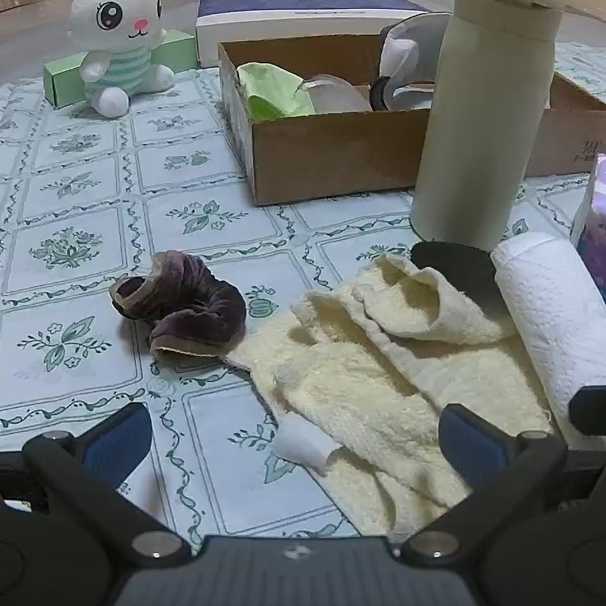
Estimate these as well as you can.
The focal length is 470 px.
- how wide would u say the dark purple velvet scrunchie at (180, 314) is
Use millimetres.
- 53 mm
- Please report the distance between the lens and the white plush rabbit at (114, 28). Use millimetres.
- 391 mm
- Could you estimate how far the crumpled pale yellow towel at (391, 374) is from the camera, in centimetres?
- 20.0 cm
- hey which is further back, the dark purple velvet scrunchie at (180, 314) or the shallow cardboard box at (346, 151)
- The shallow cardboard box
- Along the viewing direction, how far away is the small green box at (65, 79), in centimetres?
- 46.3 cm
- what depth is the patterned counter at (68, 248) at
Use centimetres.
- 28.6 cm
